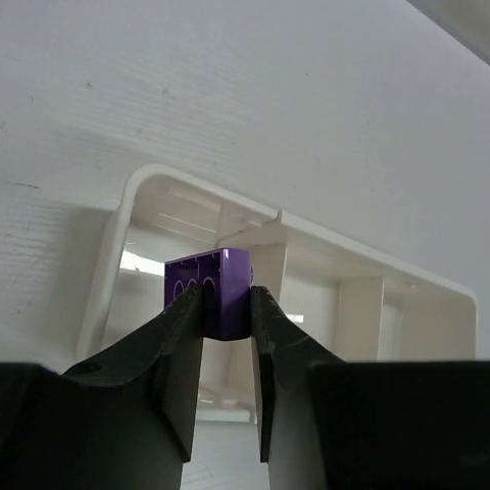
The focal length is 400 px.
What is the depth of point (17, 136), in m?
0.189
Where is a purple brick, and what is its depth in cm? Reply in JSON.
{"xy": [223, 271], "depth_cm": 14.1}
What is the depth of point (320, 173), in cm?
30.8
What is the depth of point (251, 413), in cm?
17.4
